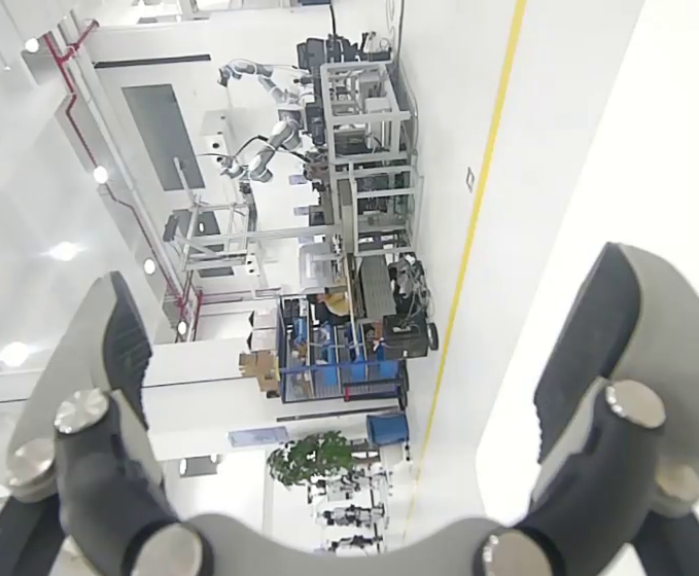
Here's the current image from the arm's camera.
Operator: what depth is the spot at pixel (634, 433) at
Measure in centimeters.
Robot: 7.3 centimeters.
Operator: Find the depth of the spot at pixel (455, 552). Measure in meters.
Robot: 0.062 meters.
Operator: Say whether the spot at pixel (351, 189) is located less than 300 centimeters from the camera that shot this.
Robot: No.
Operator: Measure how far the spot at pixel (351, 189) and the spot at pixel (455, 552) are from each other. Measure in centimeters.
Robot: 415.3 centimeters.
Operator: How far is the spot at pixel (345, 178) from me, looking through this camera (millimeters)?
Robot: 4094 millimeters.
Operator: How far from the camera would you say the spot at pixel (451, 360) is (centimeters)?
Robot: 373.8 centimeters.
